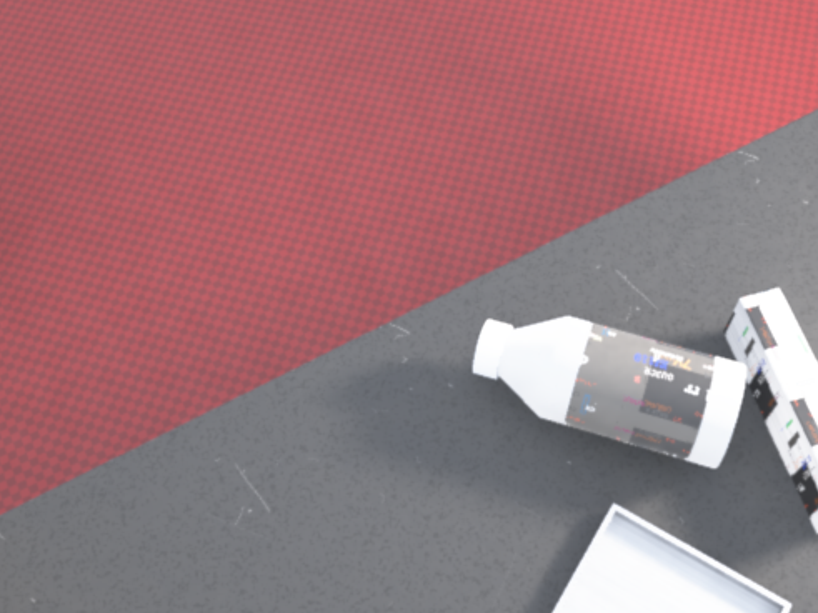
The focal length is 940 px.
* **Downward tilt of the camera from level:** 62°
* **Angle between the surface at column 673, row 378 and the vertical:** 88°
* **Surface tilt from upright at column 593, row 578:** 90°
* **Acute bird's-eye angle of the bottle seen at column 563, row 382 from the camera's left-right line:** 20°
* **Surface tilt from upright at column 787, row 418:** 1°
